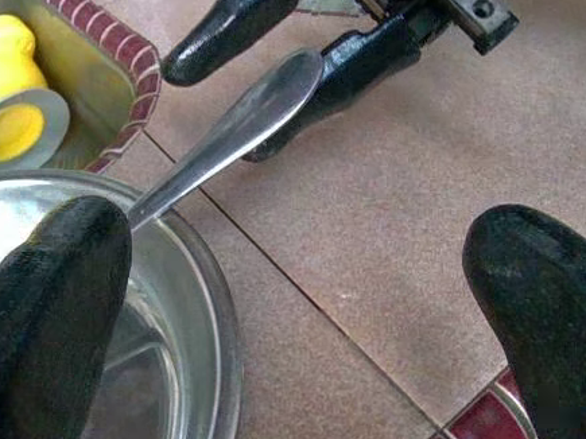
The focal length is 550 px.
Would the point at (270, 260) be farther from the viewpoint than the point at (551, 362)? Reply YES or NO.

YES.

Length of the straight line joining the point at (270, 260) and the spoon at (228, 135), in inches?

1.8 in.

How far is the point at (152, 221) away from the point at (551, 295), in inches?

4.4 in.

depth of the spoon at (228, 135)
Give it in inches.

6.3 in.

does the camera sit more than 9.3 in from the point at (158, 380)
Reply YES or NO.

NO.

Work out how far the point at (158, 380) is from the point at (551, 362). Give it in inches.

4.2 in.

